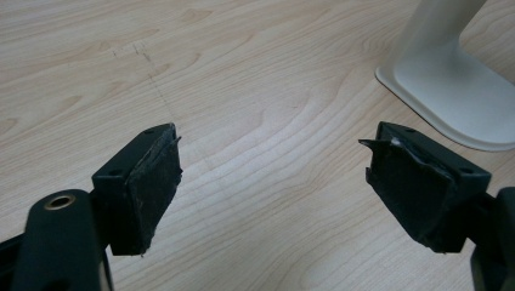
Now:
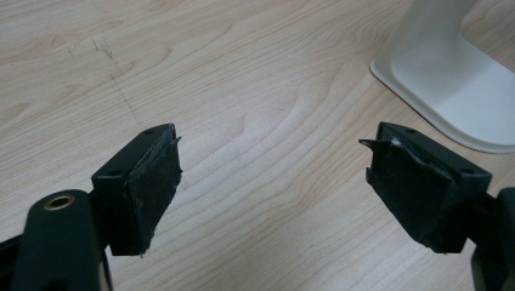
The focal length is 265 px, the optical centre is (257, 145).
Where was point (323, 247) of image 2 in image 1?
[329, 223]
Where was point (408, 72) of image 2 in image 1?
[410, 77]
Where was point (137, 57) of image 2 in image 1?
[171, 60]
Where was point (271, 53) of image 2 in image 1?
[287, 59]
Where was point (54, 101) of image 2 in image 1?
[102, 94]
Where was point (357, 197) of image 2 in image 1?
[360, 182]
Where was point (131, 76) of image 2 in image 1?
[166, 76]
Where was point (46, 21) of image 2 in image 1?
[96, 29]
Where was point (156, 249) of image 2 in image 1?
[186, 217]
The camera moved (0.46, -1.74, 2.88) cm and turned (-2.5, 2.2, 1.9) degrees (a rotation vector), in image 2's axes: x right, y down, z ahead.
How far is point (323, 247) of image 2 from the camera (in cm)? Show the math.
Same point in image 1: (329, 223)
Lens distortion: small
Corrected for the turn = (329, 223) rotated by (2.5, -2.2, -1.9) degrees = (320, 208)
Parallax in y = 208 - 247 = -39 px
Pixels from centre = 208 - 145 = 63 px
Depth = (focal length * move down - pixels from centre * move ahead) / parallax = (265 * (-1.74) - 63 * 2.88) / (-39) = (-461.1 - 181.44) / (-39) = -642.54 / (-39) = 16.5 cm
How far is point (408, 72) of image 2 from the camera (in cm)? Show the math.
Same point in image 1: (410, 77)
Lens distortion: small
Corrected for the turn = (410, 77) rotated by (2.5, -2.2, -1.9) degrees = (396, 61)
Parallax in x = 396 - 408 = -12 px
Pixels from centre = 396 - 257 = 139 px
Depth = (focal length * move right - pixels from centre * move ahead) / parallax = (265 * 0.46 - 139 * 2.88) / (-12) = (121.9 - 400.32) / (-12) = -278.42 / (-12) = 23.2 cm
